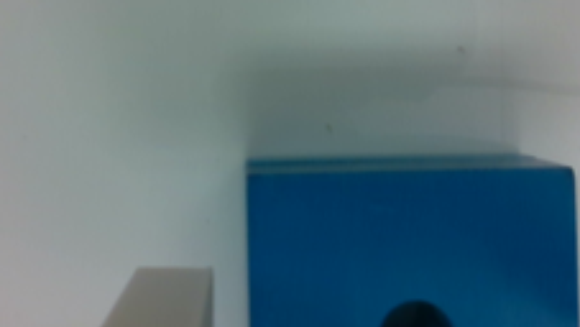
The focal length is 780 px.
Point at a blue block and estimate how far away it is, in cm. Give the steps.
Position in the image: (463, 243)
Opposite edges: (251, 273), (576, 273)
Size in the image = 576 - 251 = 325 px
Actual size ≈ 6.8 cm
Depth = focal length × actual size / size in the image = 780 × 6.8 / 325 = 16.3 cm
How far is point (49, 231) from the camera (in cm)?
19.0
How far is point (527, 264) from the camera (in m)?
0.17
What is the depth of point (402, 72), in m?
0.19
